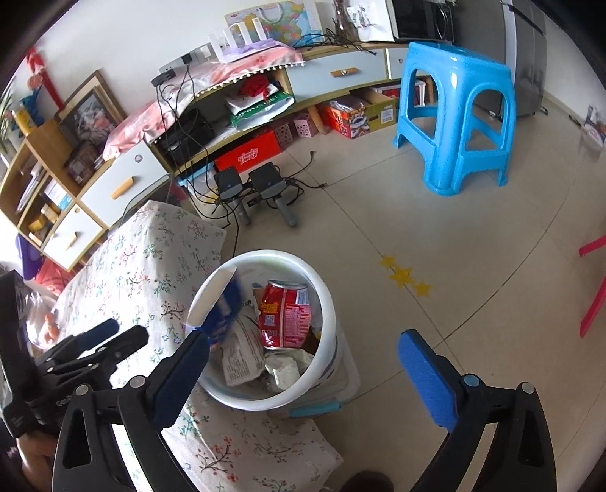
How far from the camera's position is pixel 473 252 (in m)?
0.520

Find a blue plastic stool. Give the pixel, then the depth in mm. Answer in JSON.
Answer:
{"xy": [456, 114], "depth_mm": 425}

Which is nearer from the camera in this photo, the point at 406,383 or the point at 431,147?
the point at 406,383

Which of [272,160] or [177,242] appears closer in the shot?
[177,242]

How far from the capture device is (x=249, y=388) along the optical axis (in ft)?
0.831

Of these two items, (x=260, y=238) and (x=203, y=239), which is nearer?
(x=203, y=239)

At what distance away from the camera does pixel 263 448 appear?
0.235 metres

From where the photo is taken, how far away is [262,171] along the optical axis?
2.223 feet

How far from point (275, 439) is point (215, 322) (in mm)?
196

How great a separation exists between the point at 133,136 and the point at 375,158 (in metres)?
0.901

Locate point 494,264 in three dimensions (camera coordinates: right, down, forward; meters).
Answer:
(0.521, -0.005, 0.485)

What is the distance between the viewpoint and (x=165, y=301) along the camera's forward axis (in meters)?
0.281

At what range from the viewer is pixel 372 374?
1.483 feet

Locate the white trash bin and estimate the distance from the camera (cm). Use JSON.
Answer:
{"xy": [326, 303], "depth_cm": 22.9}

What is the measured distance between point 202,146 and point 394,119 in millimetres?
842

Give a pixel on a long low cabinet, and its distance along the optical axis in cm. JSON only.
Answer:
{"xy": [338, 77], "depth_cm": 70.5}

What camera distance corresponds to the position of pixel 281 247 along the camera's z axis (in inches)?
26.84

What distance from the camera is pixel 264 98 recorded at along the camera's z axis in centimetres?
69.3

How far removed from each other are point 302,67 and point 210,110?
0.423 meters

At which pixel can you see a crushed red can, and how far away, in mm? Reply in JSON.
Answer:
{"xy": [286, 312], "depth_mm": 279}

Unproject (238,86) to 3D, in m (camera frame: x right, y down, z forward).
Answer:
(-0.275, -0.748, 0.729)
